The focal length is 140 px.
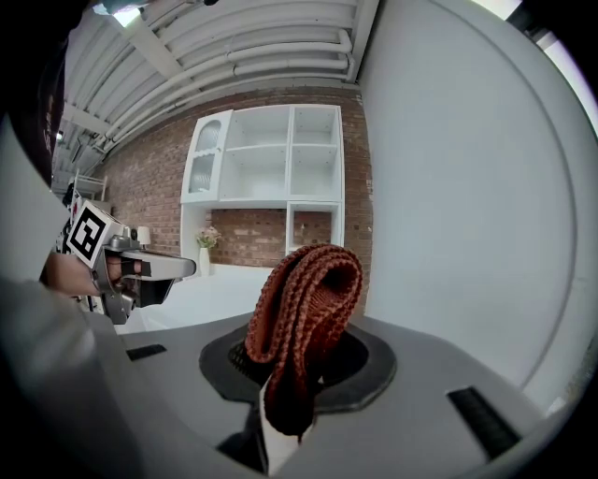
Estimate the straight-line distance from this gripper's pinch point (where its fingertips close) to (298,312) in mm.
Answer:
51

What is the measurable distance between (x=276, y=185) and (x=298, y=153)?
0.922 feet

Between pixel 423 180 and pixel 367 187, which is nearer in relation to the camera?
pixel 423 180

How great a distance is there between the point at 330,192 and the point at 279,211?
0.399m

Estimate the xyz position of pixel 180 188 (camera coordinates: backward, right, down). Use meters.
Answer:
(-1.098, -1.169, -0.476)

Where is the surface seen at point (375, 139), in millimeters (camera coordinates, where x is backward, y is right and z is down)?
(-898, 583, -759)

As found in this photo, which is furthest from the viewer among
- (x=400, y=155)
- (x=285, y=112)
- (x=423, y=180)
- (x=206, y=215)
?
(x=206, y=215)

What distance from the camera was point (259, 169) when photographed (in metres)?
0.985

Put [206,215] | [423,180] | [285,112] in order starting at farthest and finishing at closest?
1. [206,215]
2. [285,112]
3. [423,180]

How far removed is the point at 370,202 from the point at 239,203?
3.104 feet

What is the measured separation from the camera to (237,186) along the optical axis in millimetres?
950

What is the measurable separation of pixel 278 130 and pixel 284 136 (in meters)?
0.075

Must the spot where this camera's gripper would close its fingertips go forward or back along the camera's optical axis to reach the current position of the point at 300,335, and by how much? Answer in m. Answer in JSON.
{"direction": "back", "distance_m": 0.050}

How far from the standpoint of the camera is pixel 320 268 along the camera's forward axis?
0.069 meters

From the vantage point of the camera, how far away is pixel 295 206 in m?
0.787

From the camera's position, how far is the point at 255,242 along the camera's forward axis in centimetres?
107.0

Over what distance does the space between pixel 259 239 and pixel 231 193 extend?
0.395 m

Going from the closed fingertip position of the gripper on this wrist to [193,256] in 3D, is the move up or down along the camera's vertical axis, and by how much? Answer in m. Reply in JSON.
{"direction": "down", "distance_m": 0.087}

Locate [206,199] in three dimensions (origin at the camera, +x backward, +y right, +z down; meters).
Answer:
(-0.739, -0.564, -0.224)

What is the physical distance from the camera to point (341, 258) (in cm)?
7.6

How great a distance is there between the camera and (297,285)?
0.064 m

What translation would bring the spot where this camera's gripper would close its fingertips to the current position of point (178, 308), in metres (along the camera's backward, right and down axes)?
(-0.369, -0.535, 0.264)

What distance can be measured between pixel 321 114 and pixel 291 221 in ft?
2.510

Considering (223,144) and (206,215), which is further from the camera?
(206,215)

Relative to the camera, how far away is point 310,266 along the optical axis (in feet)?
0.230

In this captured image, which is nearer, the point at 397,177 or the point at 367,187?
the point at 397,177

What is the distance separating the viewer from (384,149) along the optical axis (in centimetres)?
79.1
